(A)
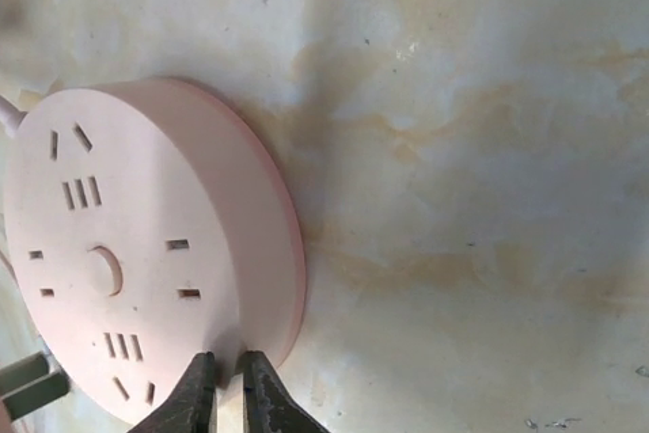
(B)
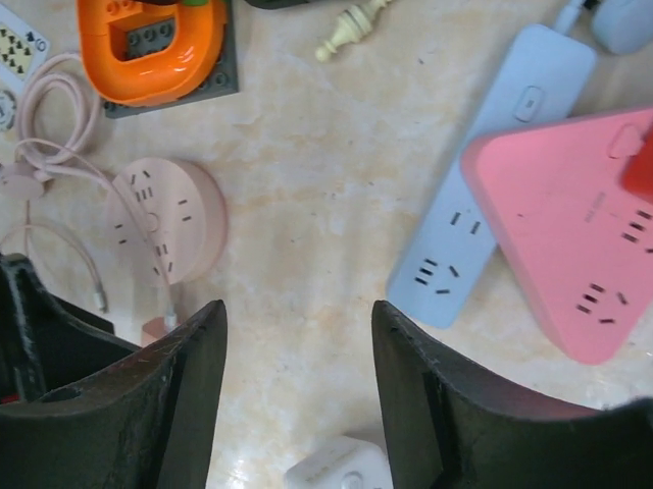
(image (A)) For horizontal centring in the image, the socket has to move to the right.
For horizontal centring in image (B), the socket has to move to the left.
